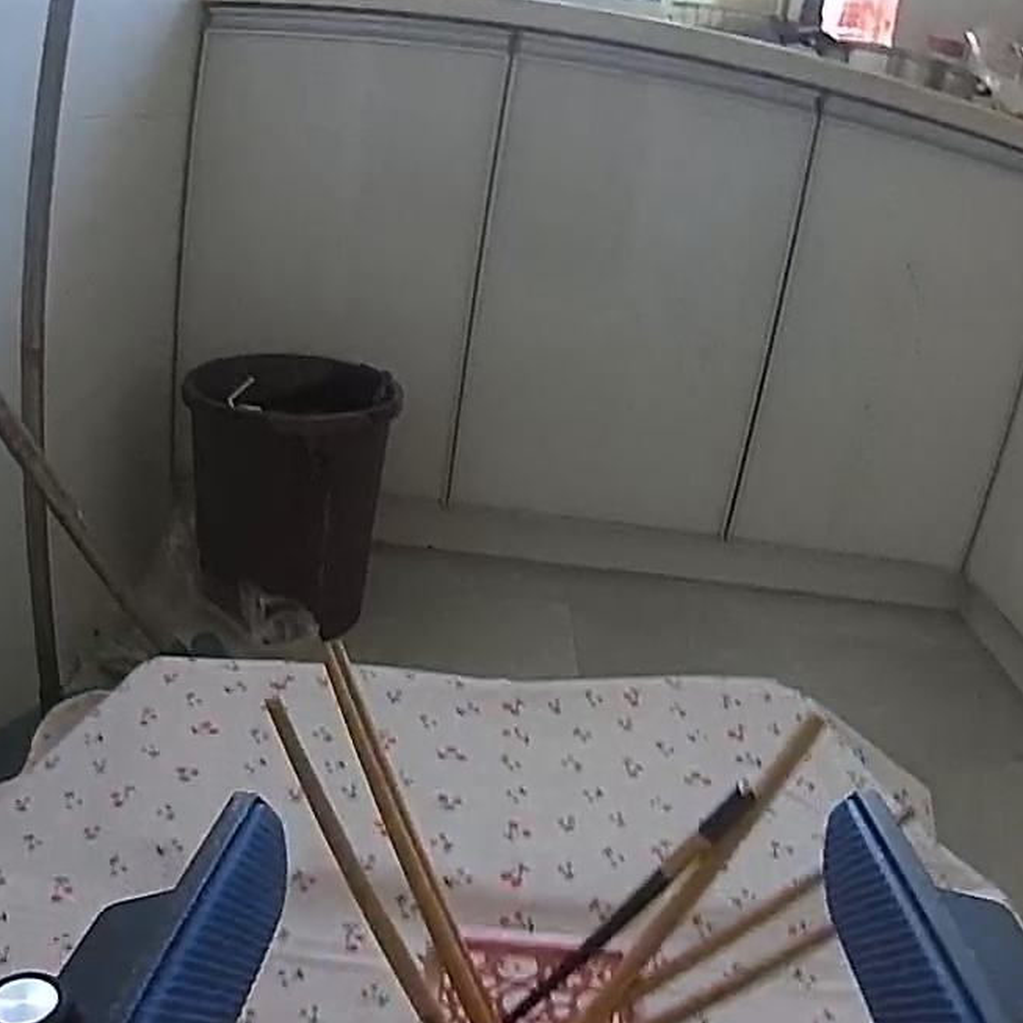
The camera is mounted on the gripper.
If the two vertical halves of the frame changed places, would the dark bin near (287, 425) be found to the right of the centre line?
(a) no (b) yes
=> (b)
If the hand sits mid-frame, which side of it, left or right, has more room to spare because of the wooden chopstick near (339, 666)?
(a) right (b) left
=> (a)
